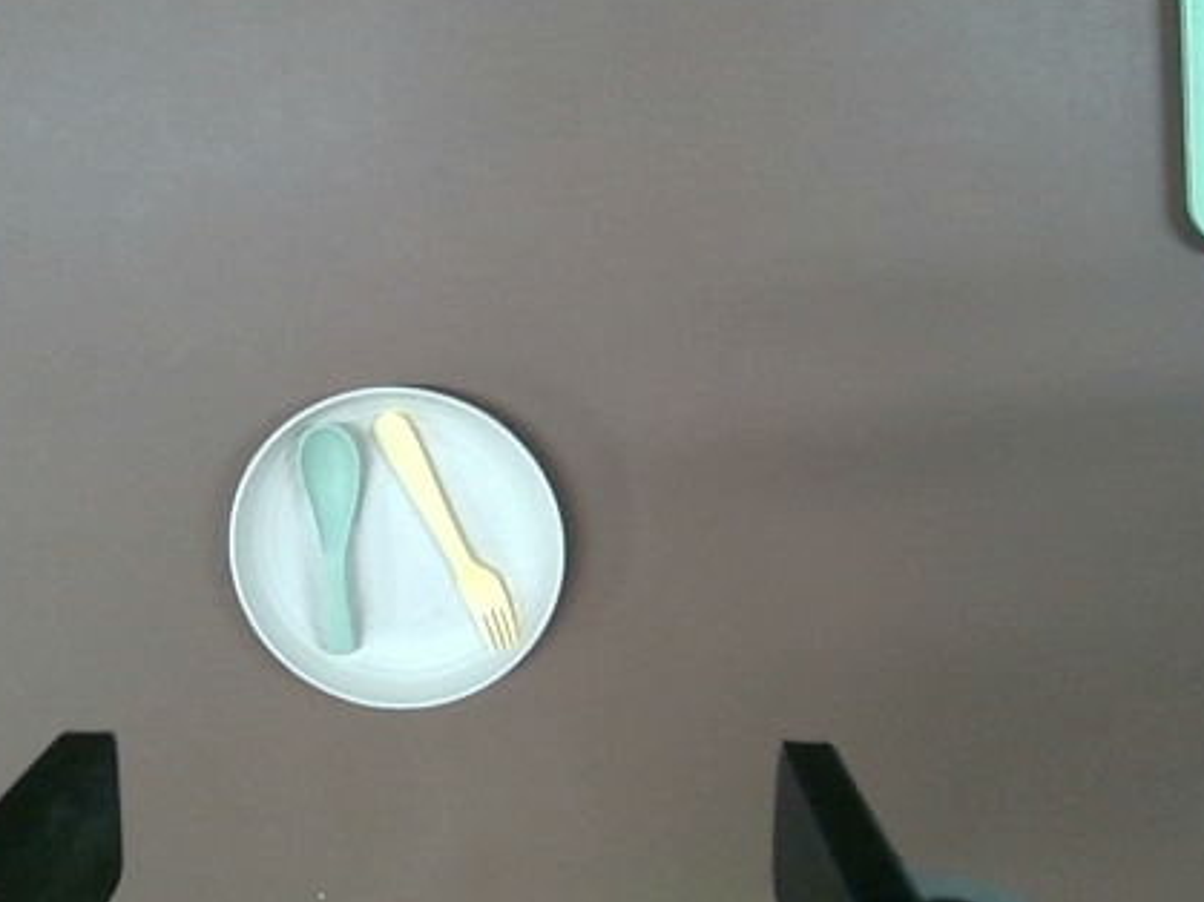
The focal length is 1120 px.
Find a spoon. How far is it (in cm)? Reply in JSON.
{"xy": [329, 452], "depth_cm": 66.2}
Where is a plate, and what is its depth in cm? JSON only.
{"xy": [418, 659], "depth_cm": 69.1}
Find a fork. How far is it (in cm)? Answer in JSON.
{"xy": [484, 590], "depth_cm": 67.7}
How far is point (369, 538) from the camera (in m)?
0.679
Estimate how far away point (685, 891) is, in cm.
71.6
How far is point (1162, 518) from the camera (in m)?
0.665
